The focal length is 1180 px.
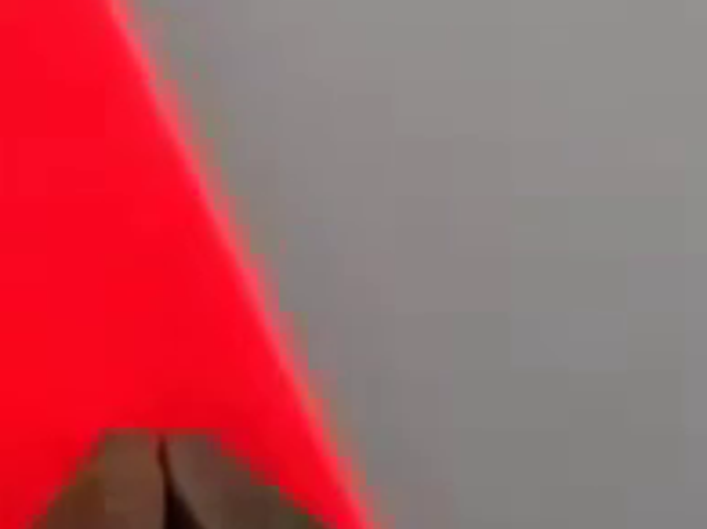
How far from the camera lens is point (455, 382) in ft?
0.47

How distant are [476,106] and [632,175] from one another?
0.02 meters

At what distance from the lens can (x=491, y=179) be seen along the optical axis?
16.4 centimetres

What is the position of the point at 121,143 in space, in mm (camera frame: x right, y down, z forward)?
(-30, -16, 149)

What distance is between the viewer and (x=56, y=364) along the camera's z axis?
13.1cm

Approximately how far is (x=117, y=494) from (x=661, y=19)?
0.13 metres

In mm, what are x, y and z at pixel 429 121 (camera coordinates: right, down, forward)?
(9, -19, 167)

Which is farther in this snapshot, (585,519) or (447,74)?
(447,74)

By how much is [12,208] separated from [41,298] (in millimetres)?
13

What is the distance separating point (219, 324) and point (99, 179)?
0.02 metres

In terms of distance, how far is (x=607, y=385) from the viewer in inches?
5.84

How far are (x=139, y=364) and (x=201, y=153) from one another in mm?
33

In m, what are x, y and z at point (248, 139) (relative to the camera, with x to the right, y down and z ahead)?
(-0.014, -0.017, 0.158)

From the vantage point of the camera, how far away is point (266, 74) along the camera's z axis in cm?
16.6

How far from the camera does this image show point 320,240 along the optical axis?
150 millimetres

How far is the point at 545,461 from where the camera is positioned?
5.49 inches

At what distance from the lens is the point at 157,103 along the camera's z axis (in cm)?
15.4

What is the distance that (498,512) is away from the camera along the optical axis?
0.440 feet

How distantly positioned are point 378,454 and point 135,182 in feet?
0.15

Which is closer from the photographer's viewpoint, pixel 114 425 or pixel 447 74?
pixel 114 425
